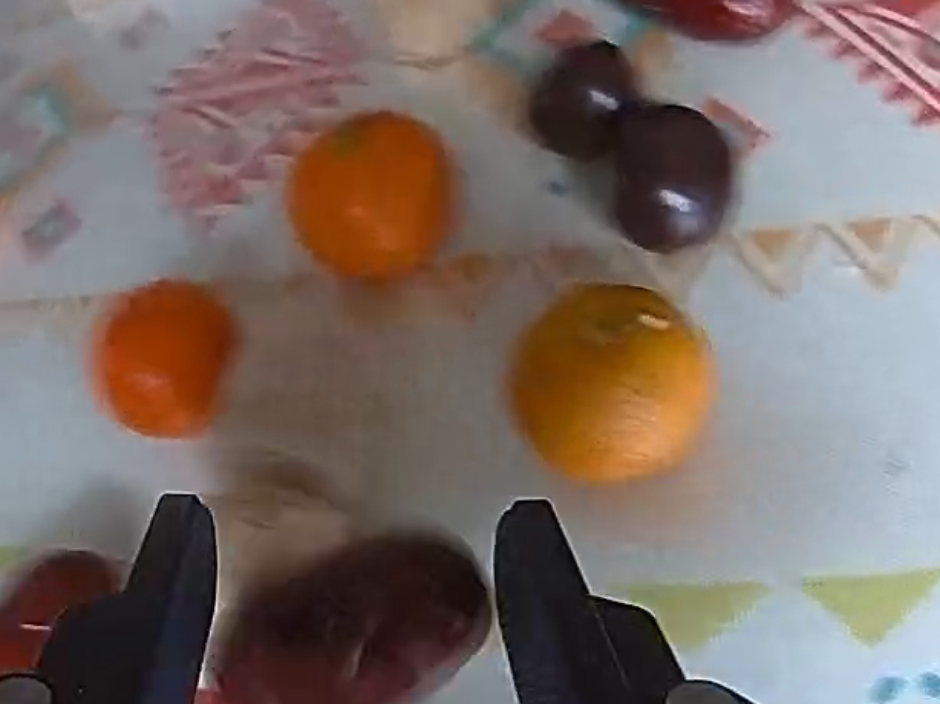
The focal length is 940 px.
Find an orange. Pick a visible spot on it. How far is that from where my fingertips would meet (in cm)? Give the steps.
Where the fingertips would meet: at (353, 539), depth ≈ 12.9 cm
Orange: at (611, 380), depth ≈ 13.9 cm
Forward = object depth - fingertip depth = 13.9 - 12.9 = 1.0 cm
Right of the fingertips ≈ 3.9 cm
Down from the fingertips ≈ -2.1 cm
Distance = √(forward² + right² + down²) = √(1.0² + 3.9² + (-2.1)²) = 4.5 cm
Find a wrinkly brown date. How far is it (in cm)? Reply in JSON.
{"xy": [280, 669], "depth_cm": 12.0}
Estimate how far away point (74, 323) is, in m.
0.239
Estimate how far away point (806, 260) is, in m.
0.167
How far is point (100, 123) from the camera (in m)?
0.292
